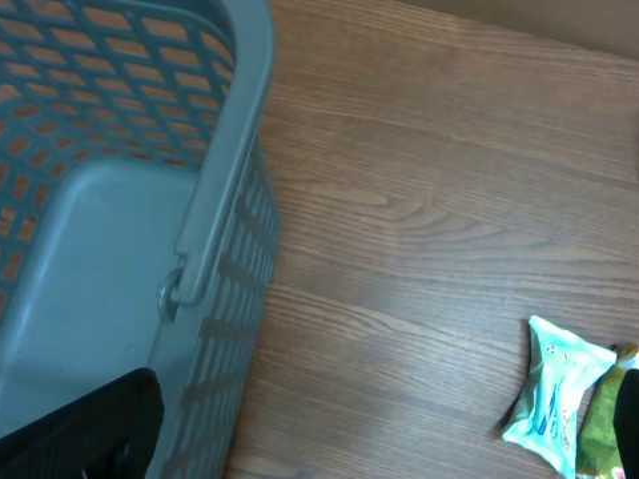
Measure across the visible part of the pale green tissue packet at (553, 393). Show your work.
Physical size ≈ 11.5 cm
Edge pixels: (533, 450), (574, 335)
Size in pixels = √((574 − 533)² + (450 − 335)²) = 122 px
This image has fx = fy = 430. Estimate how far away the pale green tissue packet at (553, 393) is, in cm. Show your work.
Distance = focal length × physical size ÷ size in pixels = 430 × 11.5 ÷ 122 = 40.5 cm
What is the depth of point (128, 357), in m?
0.404
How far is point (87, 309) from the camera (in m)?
0.413
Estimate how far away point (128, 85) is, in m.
0.314
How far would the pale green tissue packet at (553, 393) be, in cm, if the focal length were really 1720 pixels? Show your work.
Distance = focal length × physical size ÷ size in pixels = 1720 × 11.5 ÷ 122 = 162.1 cm
